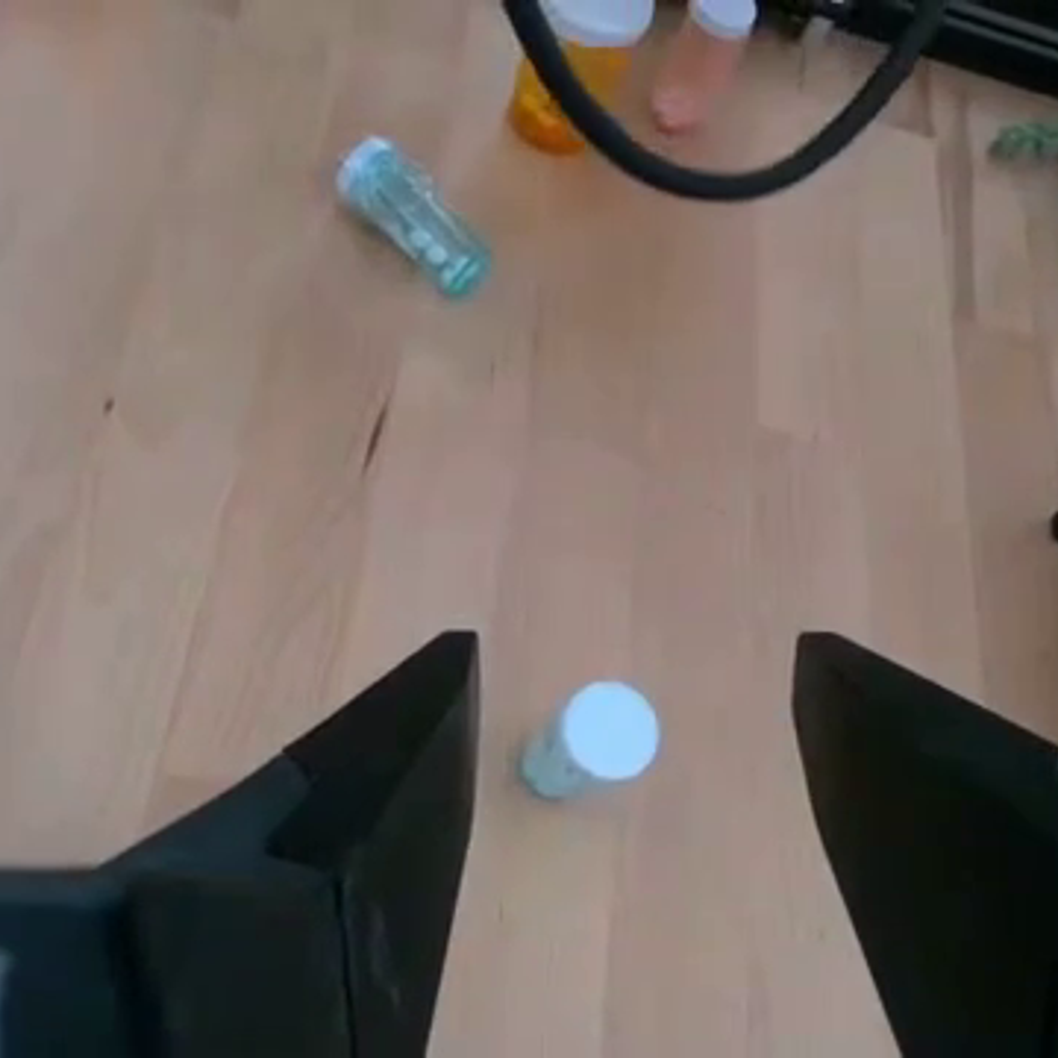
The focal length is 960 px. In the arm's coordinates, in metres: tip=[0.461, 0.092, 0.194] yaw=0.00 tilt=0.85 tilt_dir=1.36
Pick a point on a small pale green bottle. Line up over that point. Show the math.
Small pale green bottle: pixel (592, 733)
Going straight down, the gripper lands at: (418, 878)
Offset right in the picture ≈ 0.036 m
Offset up in the picture ≈ 0.031 m
Picture right, in the arm's axes = (cos(yaw), sin(yaw)) = (cos(0.00), sin(0.00)) = (1.000, 0.000)
Picture up, in the arm's axes = (-sin(yaw), cos(yaw)) = (0.000, 1.000)
Move = offset right × picture right + offset up × picture up = 0.036 × (1.000, 0.000) + 0.031 × (0.000, 1.000) = (0.036, 0.031) m
New position = tip + move = (0.461, 0.092) + (0.036, 0.031) = (0.497, 0.123) m
Distance to move = √(0.036² + 0.031²) = 0.048 m
Lined up before moving (within 0.02 m)? 0.048 ≥ 0.02, so no
